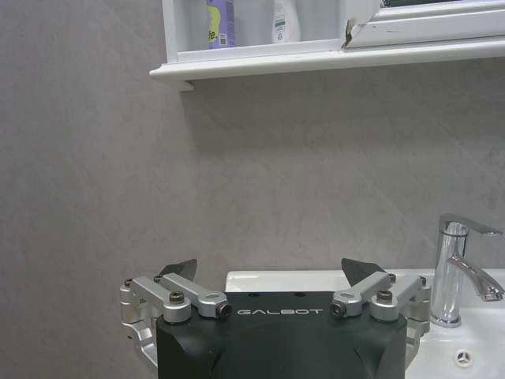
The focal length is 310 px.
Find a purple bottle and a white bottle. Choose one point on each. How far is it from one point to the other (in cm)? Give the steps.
Purple bottle: pixel (222, 15), depth ≈ 48.9 cm
White bottle: pixel (286, 24), depth ≈ 48.7 cm
Gap in the image plane ≈ 10.4 cm
Depth gap = 48.9 - 48.7 = 0.2 cm
Total distance = √(gap in the image plane² + depth gap²) = √(10.4² + 0.2²) = 10.4 cm
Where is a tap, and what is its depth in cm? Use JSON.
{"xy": [454, 227], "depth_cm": 48.3}
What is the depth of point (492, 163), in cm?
55.0
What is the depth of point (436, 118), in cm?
54.8
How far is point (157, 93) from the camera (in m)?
0.599
